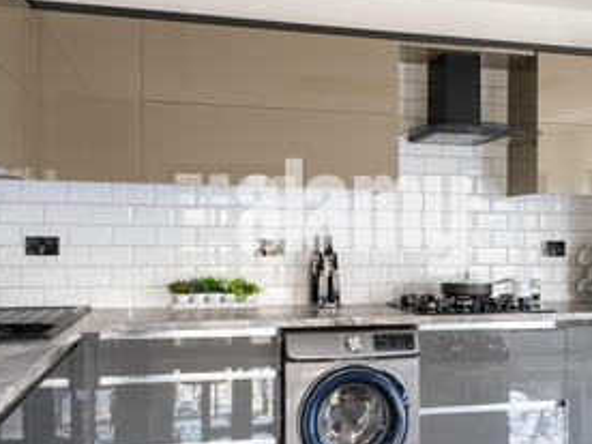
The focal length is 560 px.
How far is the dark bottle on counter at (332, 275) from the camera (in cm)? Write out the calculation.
Edge pixels: (331, 238), (332, 305)
Real size ~ 37.6 cm
Apparent size = sqrt((332 - 331)**2 + (305 - 238)**2) = 67 px
Distance = focal length * real size / apparent size = 560 * 37.6 / 67 = 314.3 cm
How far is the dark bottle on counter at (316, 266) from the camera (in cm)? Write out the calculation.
Edge pixels: (316, 235), (316, 305)
Real size ~ 38.8 cm
Apparent size = 305 - 235 = 70 px
Distance = focal length * real size / apparent size = 560 * 38.8 / 70 = 310.4 cm
